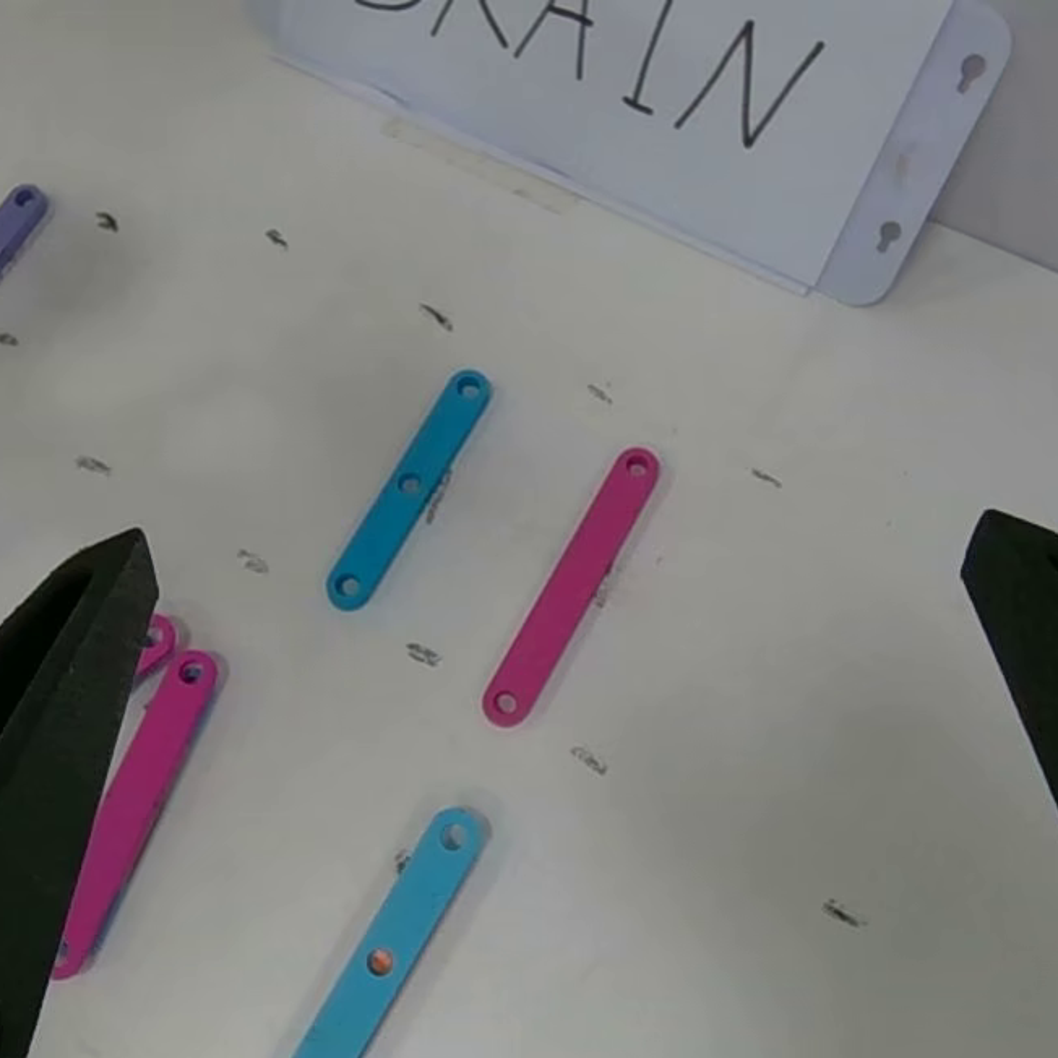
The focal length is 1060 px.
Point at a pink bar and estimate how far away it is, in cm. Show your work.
Location: (589, 557)
Opposite edges: (495, 722), (650, 450)
Size in pixels = √((650 - 495)² + (722 - 450)²) = 313 px
True size ≈ 13.0 cm
Distance from the camera = focal length · true size / size in pixels = 1060 · 13.0 / 313 = 44.0 cm
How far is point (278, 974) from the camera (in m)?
0.381
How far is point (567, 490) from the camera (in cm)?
43.9
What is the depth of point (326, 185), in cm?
50.3
